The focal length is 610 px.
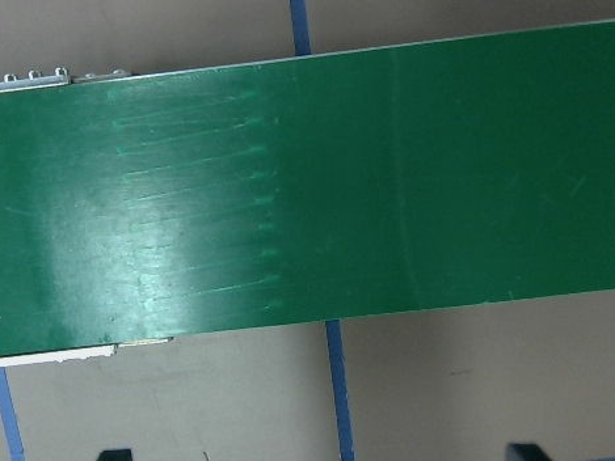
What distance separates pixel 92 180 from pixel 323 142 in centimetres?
13.1

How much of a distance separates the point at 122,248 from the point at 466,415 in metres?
0.273

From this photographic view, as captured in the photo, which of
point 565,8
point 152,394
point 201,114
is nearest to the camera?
point 201,114

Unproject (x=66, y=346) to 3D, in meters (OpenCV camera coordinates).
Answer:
(-0.141, 0.068, 0.347)

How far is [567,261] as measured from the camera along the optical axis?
0.354 meters

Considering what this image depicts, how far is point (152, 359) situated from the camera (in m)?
0.425

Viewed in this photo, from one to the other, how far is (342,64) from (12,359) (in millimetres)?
254

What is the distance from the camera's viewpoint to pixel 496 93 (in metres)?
0.338

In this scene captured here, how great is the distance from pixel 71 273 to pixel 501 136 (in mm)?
255

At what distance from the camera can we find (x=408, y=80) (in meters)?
0.335

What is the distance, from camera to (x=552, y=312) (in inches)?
17.12

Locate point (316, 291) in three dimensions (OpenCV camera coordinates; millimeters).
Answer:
(5, 35, 349)

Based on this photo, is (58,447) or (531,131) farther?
(58,447)

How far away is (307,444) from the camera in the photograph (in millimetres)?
442

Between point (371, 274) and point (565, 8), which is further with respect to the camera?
point (565, 8)

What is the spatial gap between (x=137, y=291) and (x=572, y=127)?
261mm

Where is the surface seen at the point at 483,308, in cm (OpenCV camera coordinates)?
(12.2, 5.5, 43.1)

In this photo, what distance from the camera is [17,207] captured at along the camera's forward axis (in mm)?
334

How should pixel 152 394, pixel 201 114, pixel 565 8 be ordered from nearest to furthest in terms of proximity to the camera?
pixel 201 114 → pixel 565 8 → pixel 152 394

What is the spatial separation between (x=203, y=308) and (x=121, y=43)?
0.181 metres

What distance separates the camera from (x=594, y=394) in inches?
17.60

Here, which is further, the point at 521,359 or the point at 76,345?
the point at 521,359

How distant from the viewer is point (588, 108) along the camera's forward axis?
0.343m
